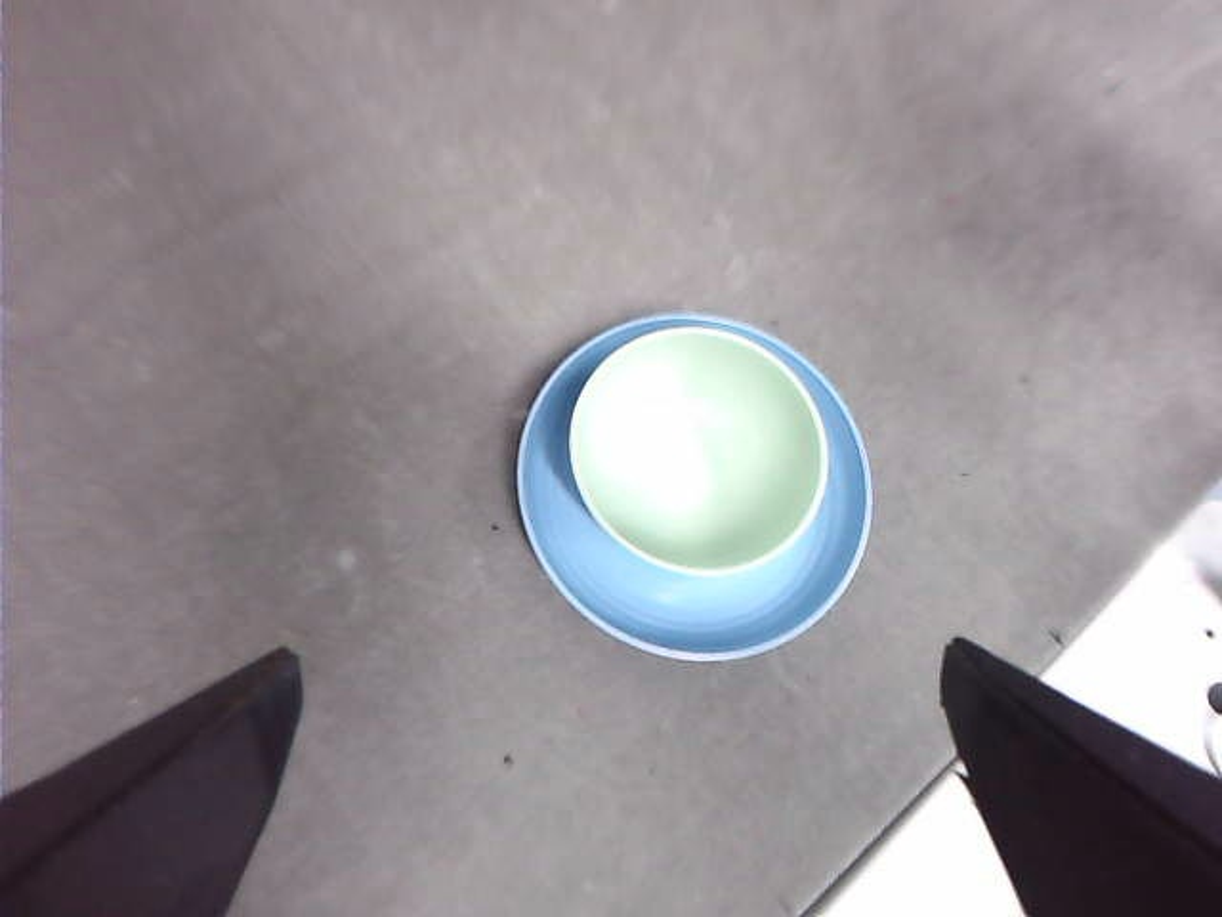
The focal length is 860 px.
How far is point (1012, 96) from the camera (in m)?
0.626
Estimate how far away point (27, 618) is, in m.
0.438
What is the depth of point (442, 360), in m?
0.510
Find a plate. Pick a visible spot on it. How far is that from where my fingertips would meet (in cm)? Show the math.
Where the fingertips would meet: pixel (632, 667), depth ≈ 12.3 cm
Plate: pixel (745, 612), depth ≈ 47.4 cm
Forward = object depth − fingertip depth = 47.4 − 12.3 = 35.1 cm
Right of the fingertips ≈ 6.5 cm
Down from the fingertips ≈ 5.4 cm
Distance = √(forward² + right² + down²) = √(35.1² + 6.5² + 5.4²) = 36.1 cm
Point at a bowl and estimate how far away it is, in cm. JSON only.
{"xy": [701, 449], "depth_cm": 50.1}
